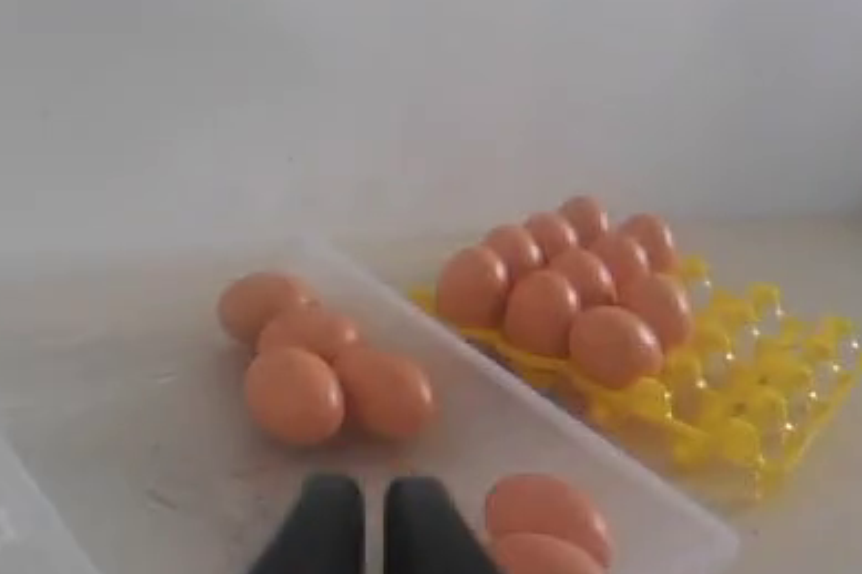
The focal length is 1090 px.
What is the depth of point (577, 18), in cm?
73.1
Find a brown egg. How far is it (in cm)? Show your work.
Location: (293, 395)
Opposite edges: (246, 372), (341, 419)
Size in pixels = √((341 - 246)² + (419 - 372)²) = 106 px
True size ≈ 5.3 cm
Depth = focal length · true size / size in pixels = 1090 · 5.3 / 106 = 54.5 cm
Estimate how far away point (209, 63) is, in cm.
64.0
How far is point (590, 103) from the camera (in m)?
0.771
